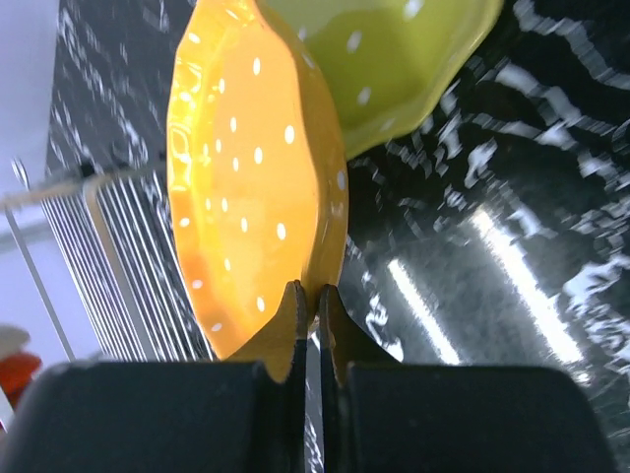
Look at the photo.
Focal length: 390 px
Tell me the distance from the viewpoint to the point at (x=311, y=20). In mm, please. 226
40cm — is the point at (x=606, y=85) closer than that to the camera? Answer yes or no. yes
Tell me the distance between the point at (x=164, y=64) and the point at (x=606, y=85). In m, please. 0.335
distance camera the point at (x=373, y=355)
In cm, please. 8.1
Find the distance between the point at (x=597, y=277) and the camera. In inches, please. 7.0
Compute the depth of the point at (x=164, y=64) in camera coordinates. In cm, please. 34.6
